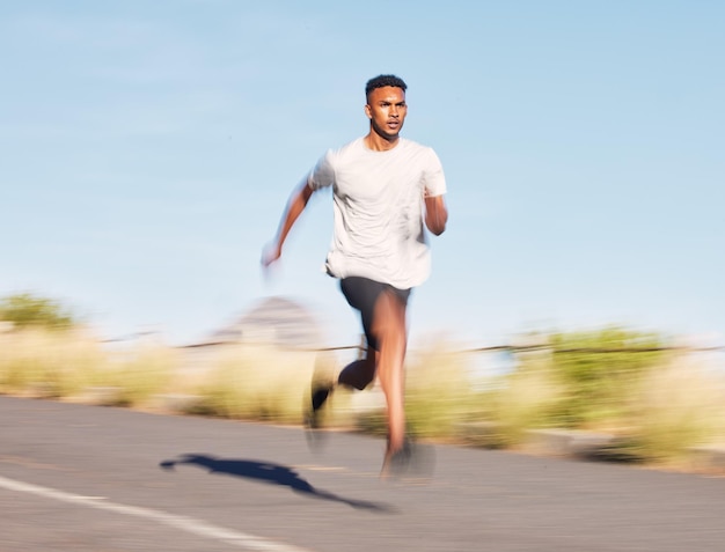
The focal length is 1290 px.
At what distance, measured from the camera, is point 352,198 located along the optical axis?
646 cm

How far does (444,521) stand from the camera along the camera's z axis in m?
6.42

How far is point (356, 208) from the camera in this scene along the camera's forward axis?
646cm

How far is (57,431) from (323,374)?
4.54m

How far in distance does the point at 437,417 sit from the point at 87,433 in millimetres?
3163

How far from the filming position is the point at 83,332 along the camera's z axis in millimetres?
17047

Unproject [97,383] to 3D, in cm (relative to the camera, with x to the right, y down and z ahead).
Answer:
(-320, 130, 1560)

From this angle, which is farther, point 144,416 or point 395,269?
point 144,416

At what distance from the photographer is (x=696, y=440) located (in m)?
10.2

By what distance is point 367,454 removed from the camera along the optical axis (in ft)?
33.2

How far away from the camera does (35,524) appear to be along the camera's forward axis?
5762 millimetres

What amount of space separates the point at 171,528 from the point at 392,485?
2.46m

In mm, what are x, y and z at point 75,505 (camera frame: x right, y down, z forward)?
(-1425, 1140, 6414)

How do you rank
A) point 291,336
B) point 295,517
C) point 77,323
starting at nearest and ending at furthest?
point 295,517
point 77,323
point 291,336

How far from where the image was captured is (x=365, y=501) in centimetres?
709

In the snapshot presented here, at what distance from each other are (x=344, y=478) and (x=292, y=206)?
2.19m

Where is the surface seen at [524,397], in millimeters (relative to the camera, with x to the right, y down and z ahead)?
(1433, 1079, 11445)

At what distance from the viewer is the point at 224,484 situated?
25.0ft

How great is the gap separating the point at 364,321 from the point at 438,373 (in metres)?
5.91

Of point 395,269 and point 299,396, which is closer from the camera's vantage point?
point 395,269

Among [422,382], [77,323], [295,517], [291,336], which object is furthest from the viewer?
[291,336]

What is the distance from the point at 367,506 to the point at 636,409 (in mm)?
4374
